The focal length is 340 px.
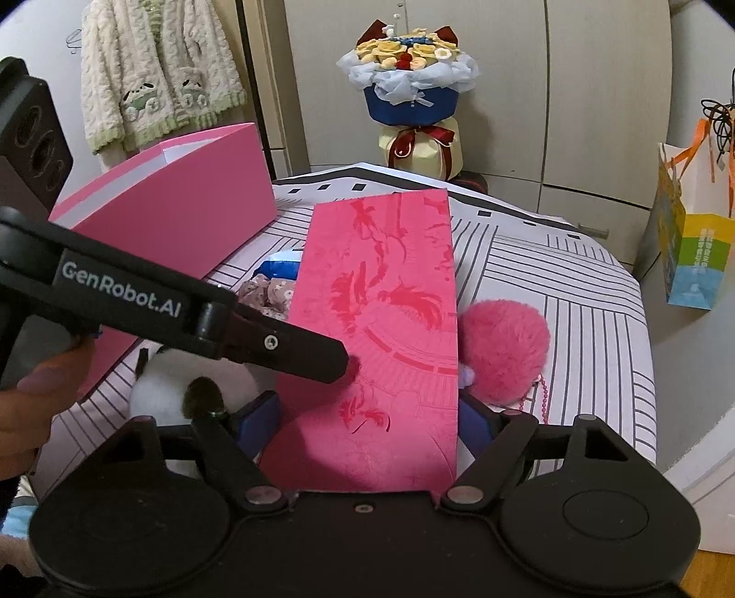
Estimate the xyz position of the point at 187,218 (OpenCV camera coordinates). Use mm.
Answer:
(-151, -86, 258)

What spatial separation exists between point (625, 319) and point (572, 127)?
718 mm

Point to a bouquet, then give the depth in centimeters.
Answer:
(409, 92), 53.5 centimeters

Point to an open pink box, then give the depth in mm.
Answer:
(184, 216), 254 mm

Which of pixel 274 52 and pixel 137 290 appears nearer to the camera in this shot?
pixel 137 290

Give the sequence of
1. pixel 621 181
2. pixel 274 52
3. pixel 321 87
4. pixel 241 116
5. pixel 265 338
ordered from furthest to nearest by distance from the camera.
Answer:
1. pixel 241 116
2. pixel 274 52
3. pixel 321 87
4. pixel 621 181
5. pixel 265 338

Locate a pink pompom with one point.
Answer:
(506,350)

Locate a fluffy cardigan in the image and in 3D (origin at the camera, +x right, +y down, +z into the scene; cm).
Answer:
[161, 69], at (-62.4, -77.1, 70.4)

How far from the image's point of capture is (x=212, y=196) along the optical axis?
0.901 ft

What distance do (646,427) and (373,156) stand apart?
96.4 cm

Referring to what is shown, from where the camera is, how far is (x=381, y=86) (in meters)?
0.535

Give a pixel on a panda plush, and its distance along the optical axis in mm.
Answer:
(193, 382), 122 mm

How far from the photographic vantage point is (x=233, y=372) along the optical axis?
131 mm

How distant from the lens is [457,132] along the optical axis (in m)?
0.677

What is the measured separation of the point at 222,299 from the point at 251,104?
1.280 meters

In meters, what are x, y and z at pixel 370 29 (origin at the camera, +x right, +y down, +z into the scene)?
(0.015, -0.655, 0.567)

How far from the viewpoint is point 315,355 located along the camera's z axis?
0.129m

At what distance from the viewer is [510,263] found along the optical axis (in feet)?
0.901

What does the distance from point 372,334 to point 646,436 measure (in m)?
0.179

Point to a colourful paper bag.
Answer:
(694, 244)

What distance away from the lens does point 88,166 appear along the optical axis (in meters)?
1.064

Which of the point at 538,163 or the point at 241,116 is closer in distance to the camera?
the point at 538,163

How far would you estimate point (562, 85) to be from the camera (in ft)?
1.909
